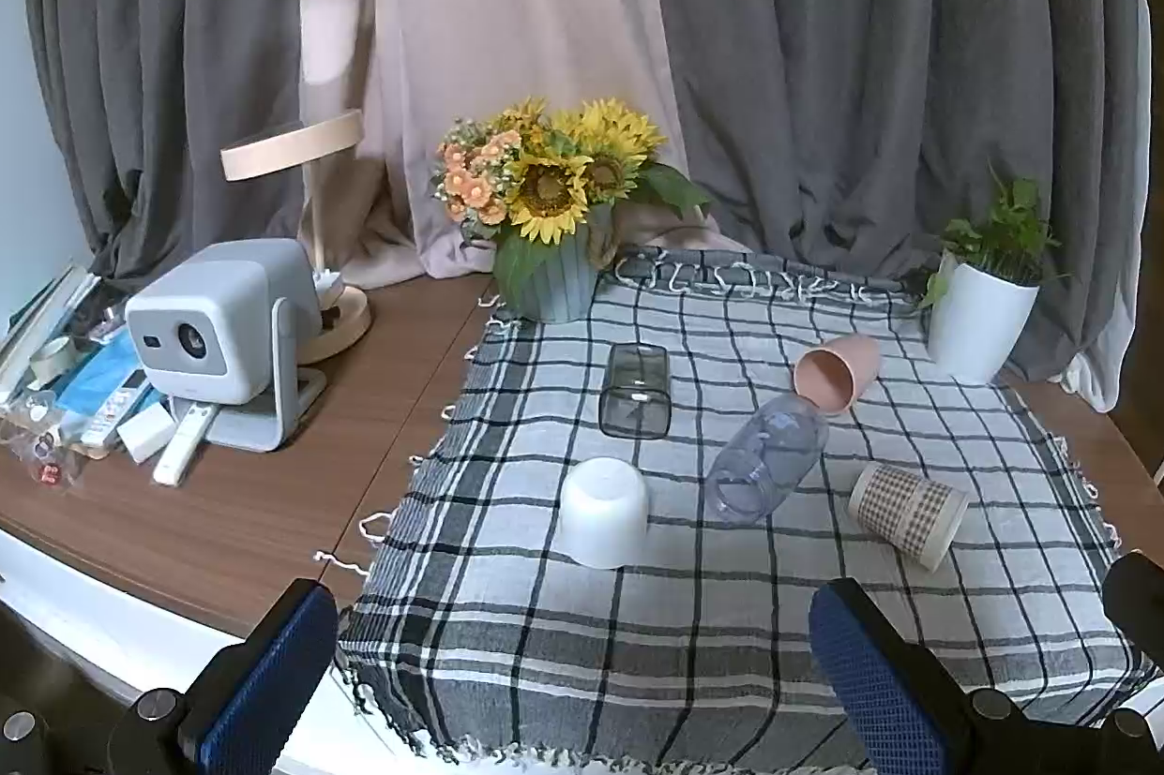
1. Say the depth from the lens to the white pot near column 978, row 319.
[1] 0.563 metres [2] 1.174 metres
1
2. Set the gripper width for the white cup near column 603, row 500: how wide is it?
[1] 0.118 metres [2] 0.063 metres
2
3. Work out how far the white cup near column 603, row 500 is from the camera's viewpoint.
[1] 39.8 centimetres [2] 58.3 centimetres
1
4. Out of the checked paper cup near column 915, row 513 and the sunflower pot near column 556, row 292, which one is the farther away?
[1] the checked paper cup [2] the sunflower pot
2
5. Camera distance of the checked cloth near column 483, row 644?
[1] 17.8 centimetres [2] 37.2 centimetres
2
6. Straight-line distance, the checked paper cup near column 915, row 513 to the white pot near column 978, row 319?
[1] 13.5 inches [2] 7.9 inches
1
